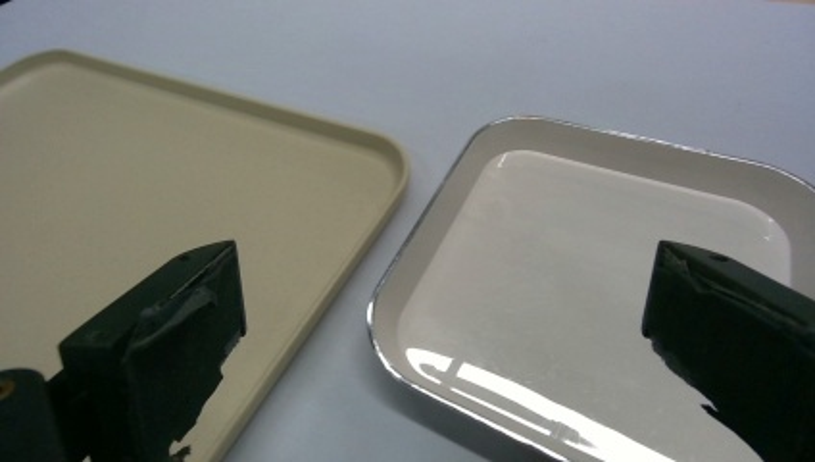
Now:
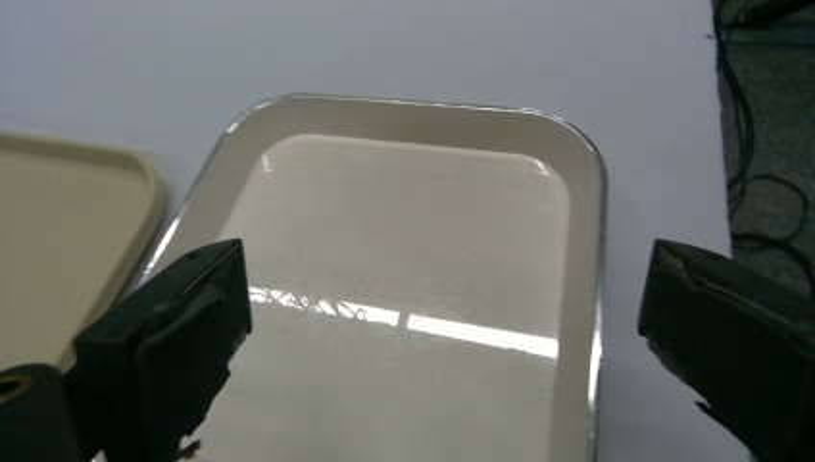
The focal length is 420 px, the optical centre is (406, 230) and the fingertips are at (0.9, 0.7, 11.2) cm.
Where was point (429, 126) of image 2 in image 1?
[648, 160]
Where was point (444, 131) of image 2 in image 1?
[663, 168]
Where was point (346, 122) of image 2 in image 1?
[568, 146]
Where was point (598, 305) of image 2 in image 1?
out of view
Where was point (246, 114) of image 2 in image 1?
[489, 127]
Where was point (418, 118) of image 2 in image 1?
[639, 152]
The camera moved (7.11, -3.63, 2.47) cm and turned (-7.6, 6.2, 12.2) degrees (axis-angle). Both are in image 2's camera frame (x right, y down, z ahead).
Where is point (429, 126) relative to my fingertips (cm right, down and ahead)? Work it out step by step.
In image 1: (648, 160)
Lens distortion: small
Without the rotation = (648, 160) rotated by (7.6, -6.2, -12.2) degrees = (574, 62)
Shift in x = 574 − 429 = 145 px
Pixels from centre = 574 − 406 = 168 px
Depth = (focal length × move right − pixels from centre × move ahead) ÷ shift = (420 × 7.11 − 168 × 2.47) ÷ 145 = (2986.2 − 414.96) ÷ 145 = 2571.24 ÷ 145 = 17.7 cm
Right of the camera = (x − centre x) × depth ÷ focal length = (429 − 406) × 17.7 ÷ 420 = 1.0 cm
Down from the camera = (y − centre y) × depth ÷ focal length = (126 − 230) × 17.7 ÷ 420 = -4.4 cm
From the fingertips = (right, down, depth) − fingertips = (1.0, -4.4, 17.7) − (0.9, 0.7, 11.2) = (0.1, -5.1, 6.5) cm
Between the fingers? no
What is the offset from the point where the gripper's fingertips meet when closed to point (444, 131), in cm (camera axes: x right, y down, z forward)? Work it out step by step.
In image 1: (663, 168)
Lens distortion: small
Without the rotation = (663, 168) rotated by (7.6, -6.2, -12.2) degrees = (588, 67)
Shift in x = 588 − 444 = 144 px
Pixels from centre = 588 − 406 = 182 px
Depth = (focal length × move right − pixels from centre × move ahead) ÷ shift = (420 × 7.11 − 182 × 2.47) ÷ 144 = (2986.2 − 449.54) ÷ 144 = 2536.66 ÷ 144 = 17.6 cm
Right of the camera = (x − centre x) × depth ÷ focal length = (444 − 406) × 17.6 ÷ 420 = 1.6 cm
Down from the camera = (y − centre y) × depth ÷ focal length = (131 − 230) × 17.6 ÷ 420 = -4.1 cm
From the fingertips = (right, down, depth) − fingertips = (1.6, -4.1, 17.6) − (0.9, 0.7, 11.2) = (0.7, -4.8, 6.4) cm
Between the fingers? no
